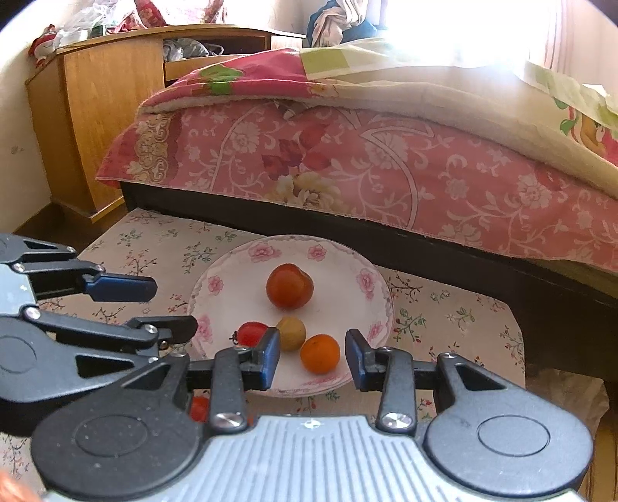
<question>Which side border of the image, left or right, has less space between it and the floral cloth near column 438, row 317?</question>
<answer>right</answer>
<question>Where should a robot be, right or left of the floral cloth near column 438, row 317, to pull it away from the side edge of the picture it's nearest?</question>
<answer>left</answer>
